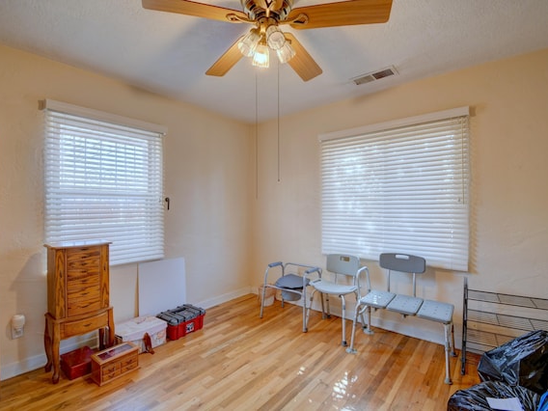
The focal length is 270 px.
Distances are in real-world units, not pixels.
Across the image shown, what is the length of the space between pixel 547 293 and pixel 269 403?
2.26 metres

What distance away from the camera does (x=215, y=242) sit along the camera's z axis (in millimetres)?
3573

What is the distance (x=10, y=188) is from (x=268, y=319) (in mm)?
2655

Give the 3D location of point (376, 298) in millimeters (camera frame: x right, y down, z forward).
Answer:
(918, 834, 2457)

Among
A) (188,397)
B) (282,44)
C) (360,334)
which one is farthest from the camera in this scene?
(360,334)

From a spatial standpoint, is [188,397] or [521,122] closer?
[188,397]

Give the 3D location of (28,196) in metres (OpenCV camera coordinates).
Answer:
(-1.94, -0.07, 2.10)

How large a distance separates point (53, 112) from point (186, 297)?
2.26 meters

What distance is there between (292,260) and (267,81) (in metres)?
2.20

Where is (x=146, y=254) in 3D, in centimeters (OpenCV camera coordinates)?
(-134, 51, 281)

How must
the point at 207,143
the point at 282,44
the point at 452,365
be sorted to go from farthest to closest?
the point at 207,143 → the point at 452,365 → the point at 282,44

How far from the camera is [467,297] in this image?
7.54 ft

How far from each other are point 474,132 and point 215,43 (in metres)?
2.30

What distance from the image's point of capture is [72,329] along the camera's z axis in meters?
2.03

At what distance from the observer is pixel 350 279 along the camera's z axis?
317 centimetres

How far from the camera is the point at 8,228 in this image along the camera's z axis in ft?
6.59

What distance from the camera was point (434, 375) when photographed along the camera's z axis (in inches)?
82.4

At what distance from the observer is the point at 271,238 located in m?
3.87

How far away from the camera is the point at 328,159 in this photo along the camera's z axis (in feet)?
10.7

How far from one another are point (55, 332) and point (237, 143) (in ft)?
9.39

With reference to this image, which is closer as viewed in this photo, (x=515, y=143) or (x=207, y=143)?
(x=515, y=143)

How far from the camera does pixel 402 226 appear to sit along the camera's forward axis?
2764mm

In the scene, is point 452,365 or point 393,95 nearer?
point 452,365
